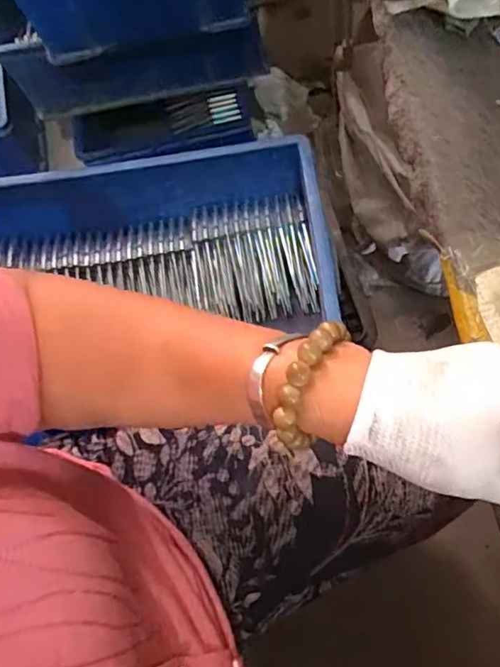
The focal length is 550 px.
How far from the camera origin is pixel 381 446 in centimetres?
25.2

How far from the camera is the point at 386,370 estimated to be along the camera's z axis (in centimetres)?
26.5

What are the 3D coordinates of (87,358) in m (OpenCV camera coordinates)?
(-0.079, 0.015, 0.315)

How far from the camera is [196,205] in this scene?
2.313 ft

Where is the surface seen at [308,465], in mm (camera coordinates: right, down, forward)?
(49, 102, 409)

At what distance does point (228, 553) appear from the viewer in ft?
1.408

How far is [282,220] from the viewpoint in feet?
2.222

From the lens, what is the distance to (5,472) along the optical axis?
12.38 inches

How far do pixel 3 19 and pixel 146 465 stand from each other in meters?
0.704

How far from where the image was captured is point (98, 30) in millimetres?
863

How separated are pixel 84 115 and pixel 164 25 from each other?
0.783ft

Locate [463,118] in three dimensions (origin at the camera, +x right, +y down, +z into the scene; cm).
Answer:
(16.0, -15.5, 38.6)

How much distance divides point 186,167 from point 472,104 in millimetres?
354

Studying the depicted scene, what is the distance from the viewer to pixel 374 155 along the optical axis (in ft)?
2.756

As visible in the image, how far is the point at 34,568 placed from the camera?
275 millimetres
